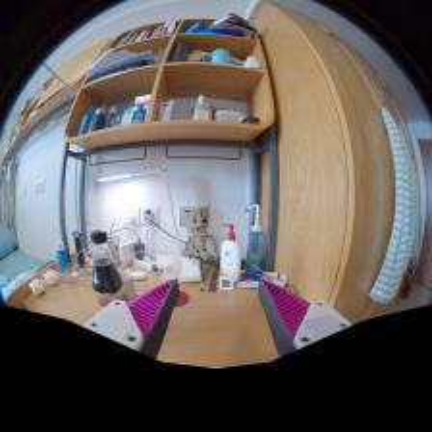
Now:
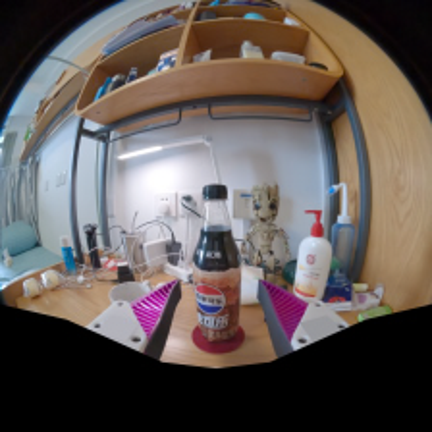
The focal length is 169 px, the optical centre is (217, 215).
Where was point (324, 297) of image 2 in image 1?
[241, 279]
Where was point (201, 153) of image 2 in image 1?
[158, 178]
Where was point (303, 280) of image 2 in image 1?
[225, 267]
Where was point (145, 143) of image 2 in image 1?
[116, 166]
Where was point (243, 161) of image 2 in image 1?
[188, 185]
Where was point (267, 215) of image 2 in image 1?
[200, 226]
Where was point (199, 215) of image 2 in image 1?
[156, 224]
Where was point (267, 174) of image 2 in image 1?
[205, 195]
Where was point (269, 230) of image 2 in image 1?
[202, 235]
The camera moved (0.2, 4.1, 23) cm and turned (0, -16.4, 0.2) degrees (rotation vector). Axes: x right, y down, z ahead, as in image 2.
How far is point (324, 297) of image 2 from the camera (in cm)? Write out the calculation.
In image 1: (241, 279)
Lens distortion: too large to triangulate
Estimated depth ≈ 27.6 cm
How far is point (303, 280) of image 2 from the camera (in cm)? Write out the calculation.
In image 1: (225, 267)
Lens distortion: too large to triangulate
Estimated depth ≈ 30.2 cm
